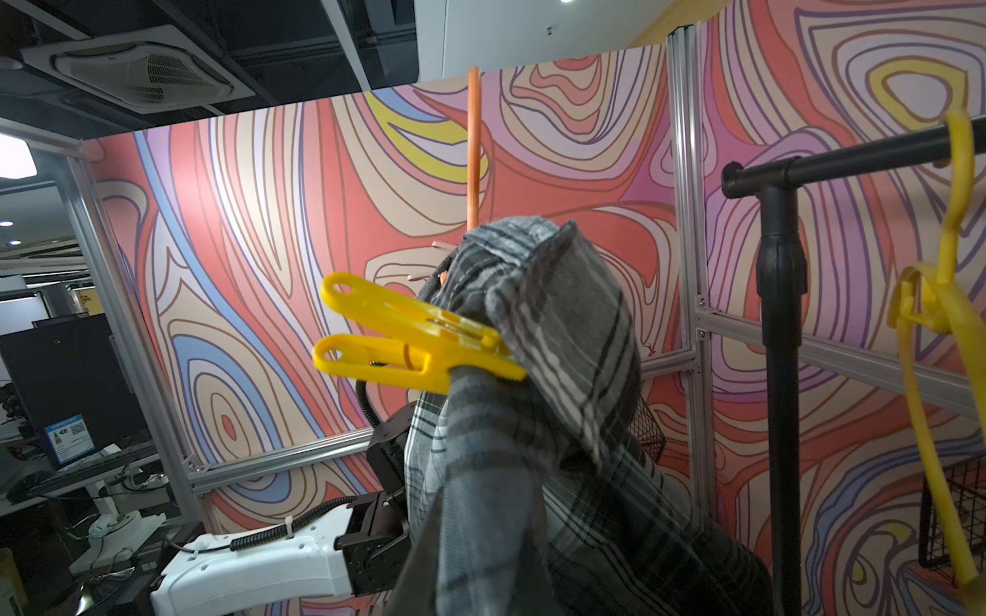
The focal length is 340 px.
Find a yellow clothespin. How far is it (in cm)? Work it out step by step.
Location: (436, 341)
Edge pixels: (413, 389), (428, 304)
Apparent size = √((428 − 413)² + (389 − 304)²) = 86 px
Physical size ≈ 2.3 cm
Distance = focal length × physical size / apparent size = 340 × 2.3 / 86 = 9.1 cm
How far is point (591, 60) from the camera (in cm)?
61.4
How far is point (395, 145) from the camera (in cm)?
59.4
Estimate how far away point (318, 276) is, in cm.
61.6
